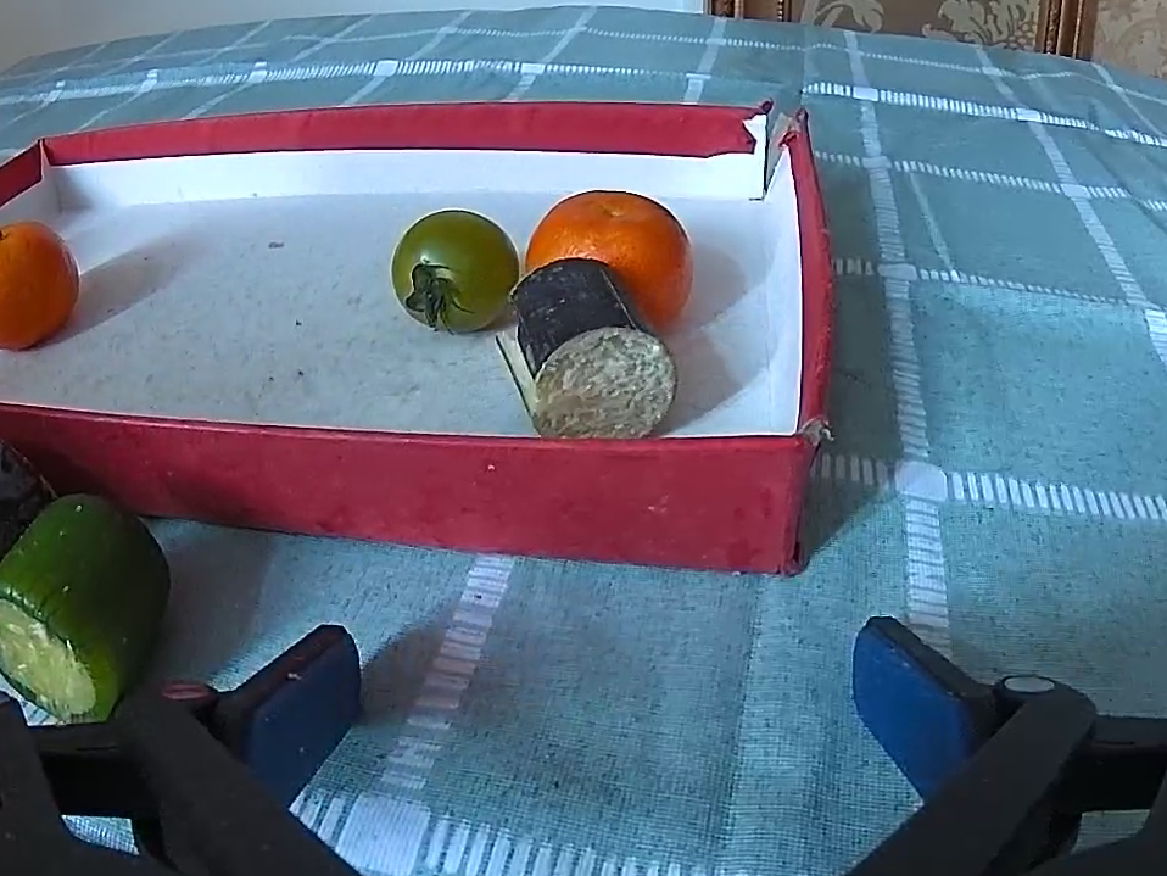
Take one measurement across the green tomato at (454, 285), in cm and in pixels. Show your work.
True size ≈ 3.4 cm
Endpoints: (454, 210), (454, 333)
Size in pixels = 333 − 210 = 123 px
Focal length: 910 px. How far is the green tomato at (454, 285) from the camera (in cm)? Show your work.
Distance = focal length × true size ÷ size in pixels = 910 × 3.4 ÷ 123 = 25.2 cm
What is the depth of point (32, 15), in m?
0.797
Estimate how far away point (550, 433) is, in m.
0.198
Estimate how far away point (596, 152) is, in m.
0.321
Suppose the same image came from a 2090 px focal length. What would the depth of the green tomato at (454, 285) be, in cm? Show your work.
Distance = focal length × true size ÷ size in pixels = 2090 × 3.4 ÷ 123 = 57.8 cm
